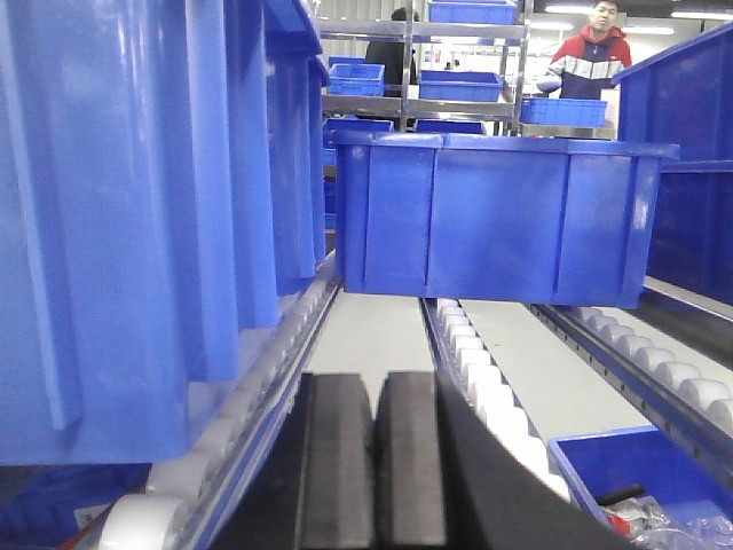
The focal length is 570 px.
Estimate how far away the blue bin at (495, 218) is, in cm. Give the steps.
Actual size ≈ 32.6 cm
Opposite edges: (336, 210), (651, 226)
Size in the image = √((651 − 336)² + (226 − 210)²) = 315 px
Depth = focal length × actual size ÷ size in the image = 570 × 32.6 ÷ 315 = 59.0 cm
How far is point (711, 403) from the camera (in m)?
0.379
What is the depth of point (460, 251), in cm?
60.1
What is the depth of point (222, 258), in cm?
23.5
